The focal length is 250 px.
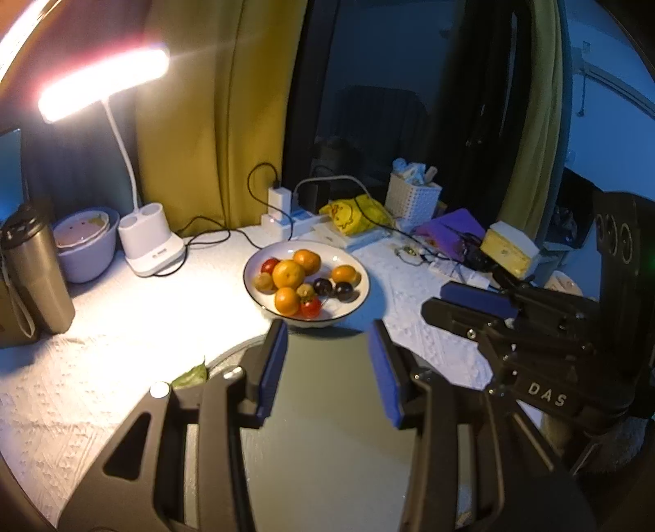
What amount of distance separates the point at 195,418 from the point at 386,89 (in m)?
0.756

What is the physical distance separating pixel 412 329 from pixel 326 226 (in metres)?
0.267

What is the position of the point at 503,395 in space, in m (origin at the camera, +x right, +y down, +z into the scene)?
(0.061, 0.045, 0.062)

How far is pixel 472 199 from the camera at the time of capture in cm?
99.0

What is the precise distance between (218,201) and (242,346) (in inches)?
11.38

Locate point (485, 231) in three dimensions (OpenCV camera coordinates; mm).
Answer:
(398, -81, 531)

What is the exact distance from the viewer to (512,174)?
750 mm

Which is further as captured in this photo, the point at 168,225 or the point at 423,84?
the point at 423,84

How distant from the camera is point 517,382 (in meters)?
0.073

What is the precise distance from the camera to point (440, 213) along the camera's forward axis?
58.7 centimetres

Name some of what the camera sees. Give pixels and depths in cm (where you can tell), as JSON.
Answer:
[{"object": "steel tumbler", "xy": [35, 278]}, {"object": "dark round tray", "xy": [328, 430], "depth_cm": 20.0}, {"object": "leaf", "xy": [190, 375], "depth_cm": 21.7}, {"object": "purple bowl", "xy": [85, 249]}, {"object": "lit desk lamp", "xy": [150, 242], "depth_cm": 34.2}, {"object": "white plate", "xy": [355, 262], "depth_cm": 39.1}]

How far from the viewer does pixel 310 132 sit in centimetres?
49.5

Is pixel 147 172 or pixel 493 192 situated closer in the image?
pixel 147 172

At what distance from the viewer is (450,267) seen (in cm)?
43.3

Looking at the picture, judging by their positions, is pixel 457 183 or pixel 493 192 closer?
pixel 493 192

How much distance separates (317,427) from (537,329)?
20.5 centimetres

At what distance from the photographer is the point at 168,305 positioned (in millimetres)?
290

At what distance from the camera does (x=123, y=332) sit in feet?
0.762
